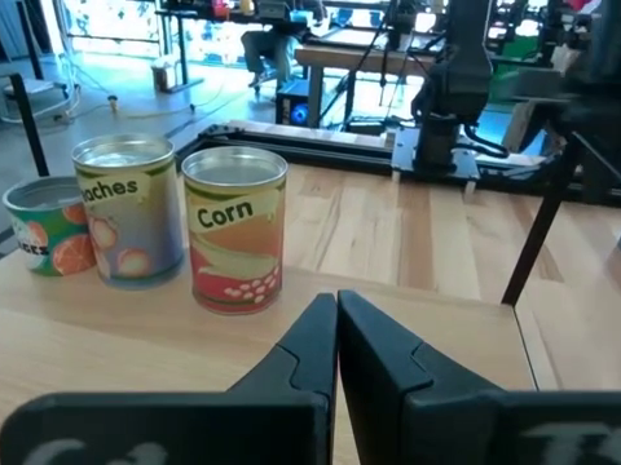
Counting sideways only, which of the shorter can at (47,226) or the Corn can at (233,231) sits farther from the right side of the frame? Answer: the shorter can
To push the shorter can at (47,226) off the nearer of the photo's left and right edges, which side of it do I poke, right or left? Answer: right
